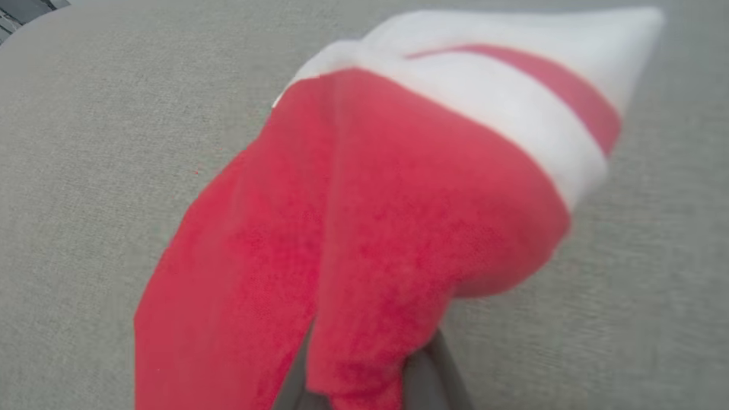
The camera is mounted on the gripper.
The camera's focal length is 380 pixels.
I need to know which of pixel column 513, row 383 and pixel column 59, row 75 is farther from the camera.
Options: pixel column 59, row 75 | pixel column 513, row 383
pixel column 59, row 75
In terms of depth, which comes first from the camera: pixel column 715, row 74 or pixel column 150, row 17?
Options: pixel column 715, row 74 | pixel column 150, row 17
pixel column 715, row 74
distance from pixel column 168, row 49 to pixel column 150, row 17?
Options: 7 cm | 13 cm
7 cm
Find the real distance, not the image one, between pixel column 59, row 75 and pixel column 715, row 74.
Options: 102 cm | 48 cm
48 cm
